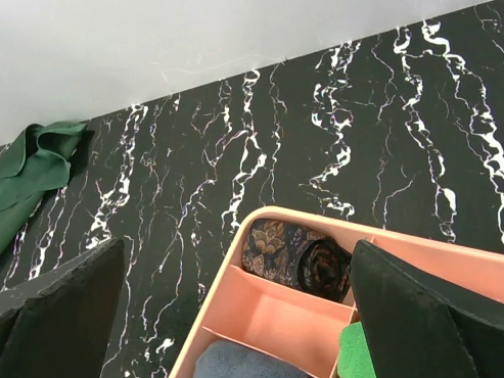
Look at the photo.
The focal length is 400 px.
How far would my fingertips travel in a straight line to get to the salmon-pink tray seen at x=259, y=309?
Distance is 0.280 meters.

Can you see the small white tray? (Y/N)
N.

